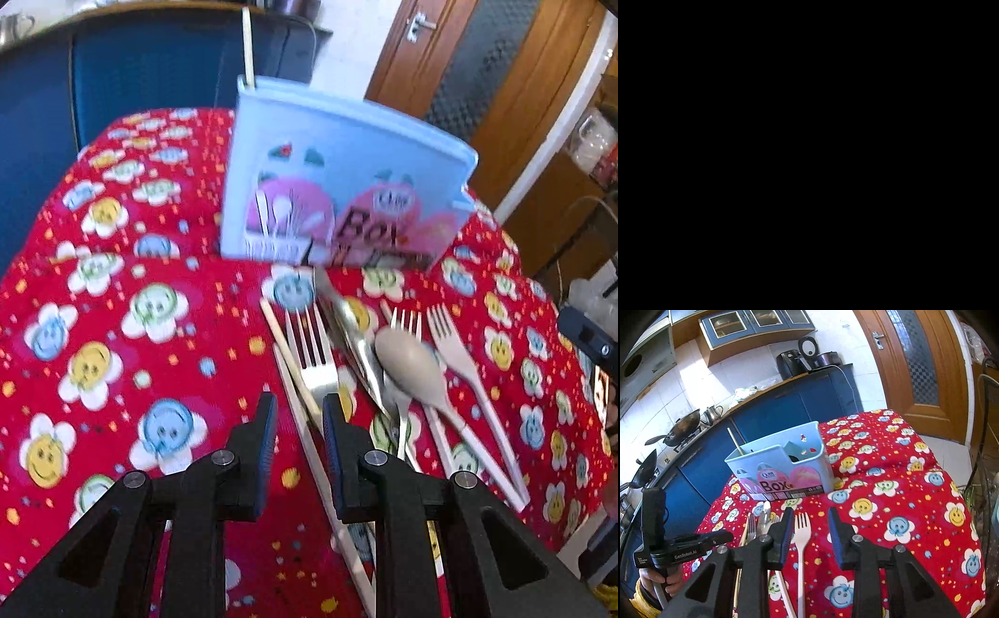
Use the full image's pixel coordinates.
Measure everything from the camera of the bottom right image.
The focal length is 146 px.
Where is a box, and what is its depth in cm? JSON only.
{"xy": [781, 466], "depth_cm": 22.6}
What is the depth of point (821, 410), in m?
1.03
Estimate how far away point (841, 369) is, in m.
1.05
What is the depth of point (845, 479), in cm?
27.9
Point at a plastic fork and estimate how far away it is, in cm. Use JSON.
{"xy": [801, 537], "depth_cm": 19.2}
